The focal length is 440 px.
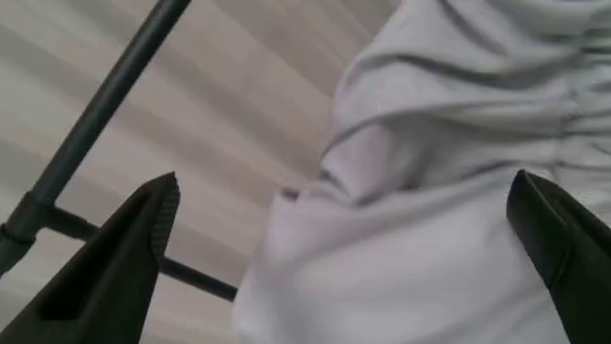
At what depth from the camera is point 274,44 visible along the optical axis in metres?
1.163

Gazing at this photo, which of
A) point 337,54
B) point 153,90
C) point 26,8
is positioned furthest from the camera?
point 337,54

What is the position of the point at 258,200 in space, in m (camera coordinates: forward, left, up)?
(1.306, 0.140, -0.087)

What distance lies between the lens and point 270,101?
122.0 centimetres

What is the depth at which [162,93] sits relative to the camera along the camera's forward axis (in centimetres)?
107.9

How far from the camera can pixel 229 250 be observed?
4.387ft

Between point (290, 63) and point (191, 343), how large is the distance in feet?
3.040

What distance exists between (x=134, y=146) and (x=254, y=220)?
41.5 centimetres

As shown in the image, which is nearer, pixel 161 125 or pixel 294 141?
pixel 161 125

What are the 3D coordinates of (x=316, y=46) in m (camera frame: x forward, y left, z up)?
(1.218, -0.031, 0.346)

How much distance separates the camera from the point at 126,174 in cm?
111.5

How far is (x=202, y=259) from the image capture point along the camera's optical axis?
1.285 metres

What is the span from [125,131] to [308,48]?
0.530 m

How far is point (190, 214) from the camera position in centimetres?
122.6

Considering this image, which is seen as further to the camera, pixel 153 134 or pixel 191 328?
pixel 191 328

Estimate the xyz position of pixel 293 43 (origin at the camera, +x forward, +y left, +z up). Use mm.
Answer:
(1187, 31, 344)

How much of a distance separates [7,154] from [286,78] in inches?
27.35

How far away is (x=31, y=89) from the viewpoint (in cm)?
93.3

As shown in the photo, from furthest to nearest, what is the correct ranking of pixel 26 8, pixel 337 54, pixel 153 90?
pixel 337 54, pixel 153 90, pixel 26 8

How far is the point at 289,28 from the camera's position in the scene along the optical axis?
1.167 meters

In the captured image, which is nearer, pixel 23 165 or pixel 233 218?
pixel 23 165

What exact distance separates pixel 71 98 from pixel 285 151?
1.870 feet

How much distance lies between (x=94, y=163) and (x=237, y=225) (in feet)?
1.444
